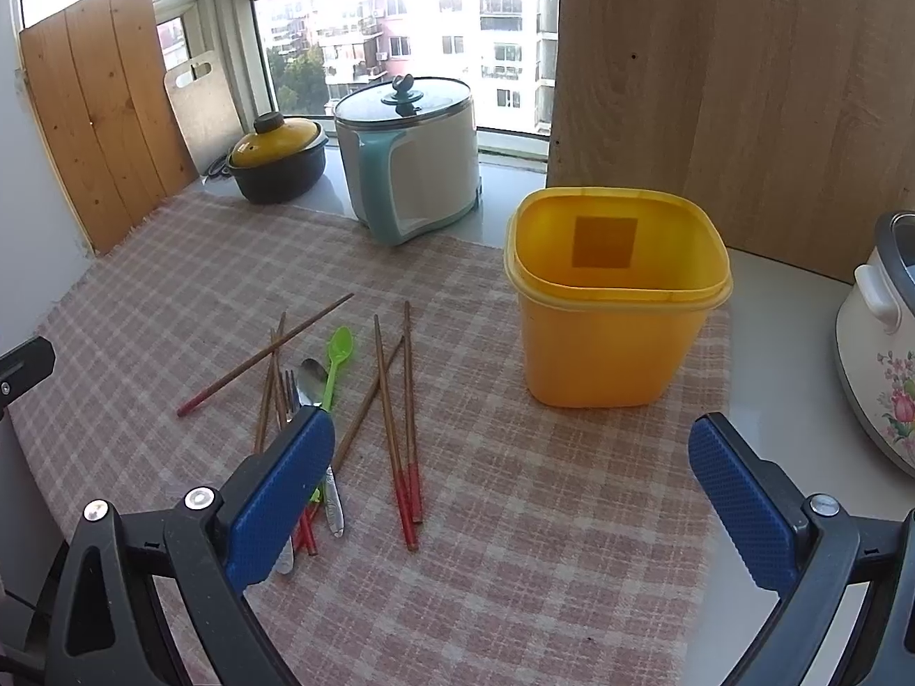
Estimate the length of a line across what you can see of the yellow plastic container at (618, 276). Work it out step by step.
Actual size ≈ 16.9 cm
Edges: (618, 188), (618, 406)
Size in pixels = 406 - 188 = 218 px
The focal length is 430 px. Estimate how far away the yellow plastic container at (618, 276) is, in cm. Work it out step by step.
Distance from the camera = focal length · actual size / size in pixels = 430 · 16.9 / 218 = 33.3 cm
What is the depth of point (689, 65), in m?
0.40
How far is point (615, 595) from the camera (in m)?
0.22
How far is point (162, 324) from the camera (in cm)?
39.5
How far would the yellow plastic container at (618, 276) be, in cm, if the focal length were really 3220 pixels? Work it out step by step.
Distance from the camera = focal length · actual size / size in pixels = 3220 · 16.9 / 218 = 249.6 cm
